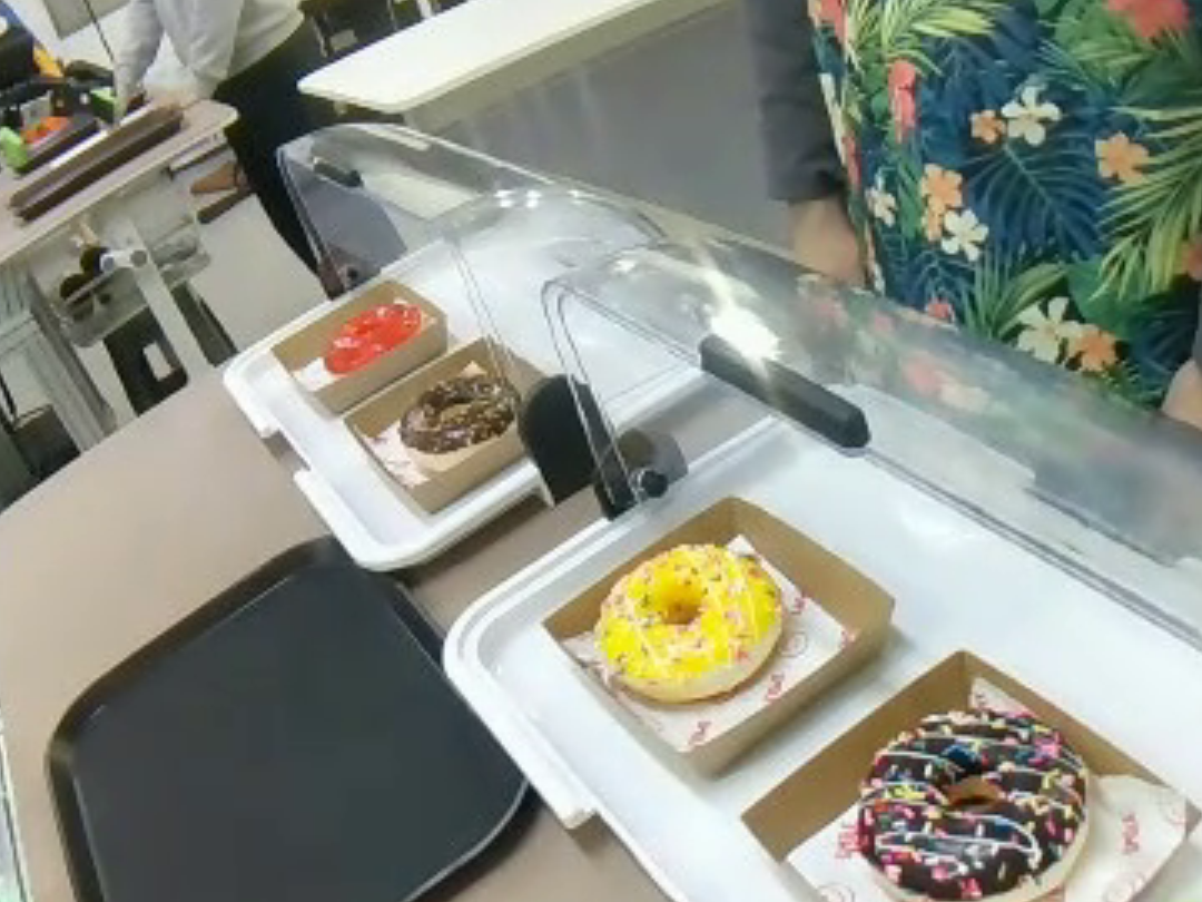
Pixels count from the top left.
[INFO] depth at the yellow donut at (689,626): 59.9 cm.
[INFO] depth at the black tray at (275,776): 64.1 cm.
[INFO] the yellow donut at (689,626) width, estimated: 9.4 cm.
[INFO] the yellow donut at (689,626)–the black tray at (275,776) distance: 26.0 cm.
